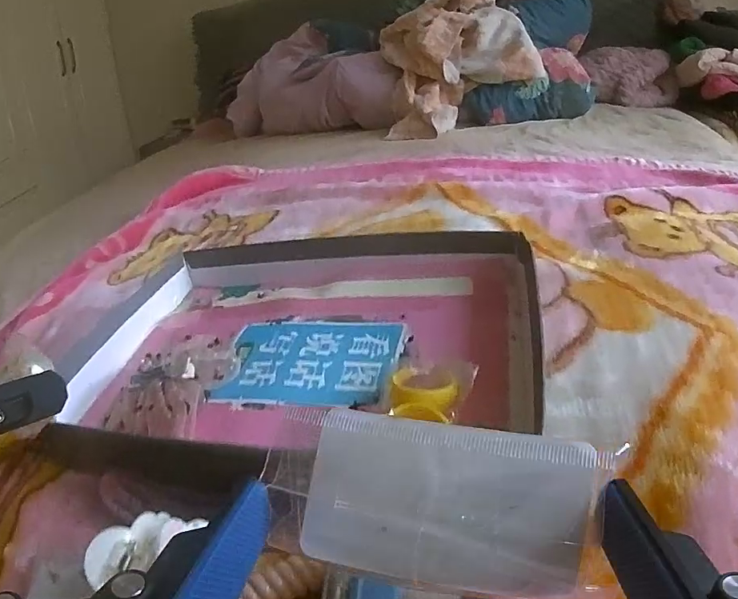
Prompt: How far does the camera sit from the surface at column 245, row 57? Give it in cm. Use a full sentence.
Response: The camera sees the surface at column 245, row 57 at a depth of 203.5 cm.

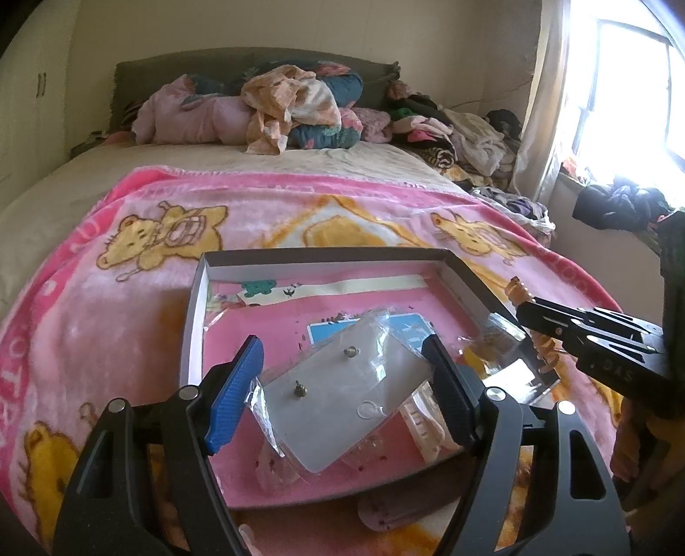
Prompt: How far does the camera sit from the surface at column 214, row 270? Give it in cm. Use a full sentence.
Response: The camera sees the surface at column 214, row 270 at a depth of 25.3 cm.

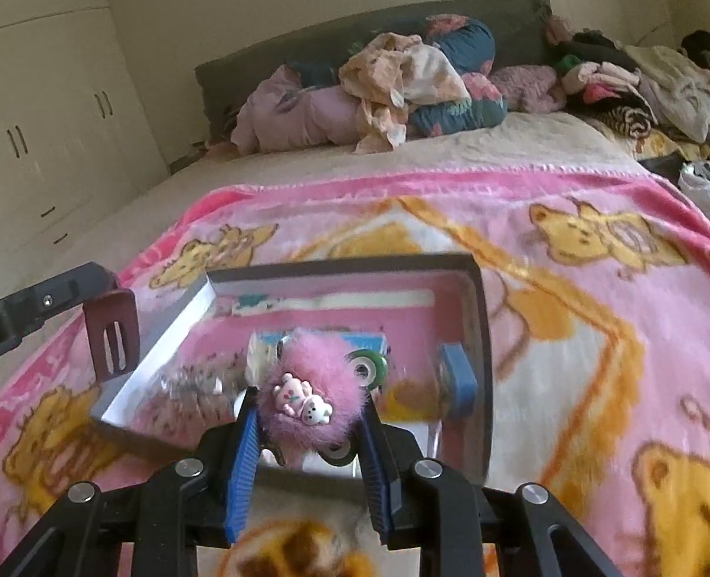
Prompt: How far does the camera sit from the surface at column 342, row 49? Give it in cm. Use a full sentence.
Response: The camera sees the surface at column 342, row 49 at a depth of 165.6 cm.

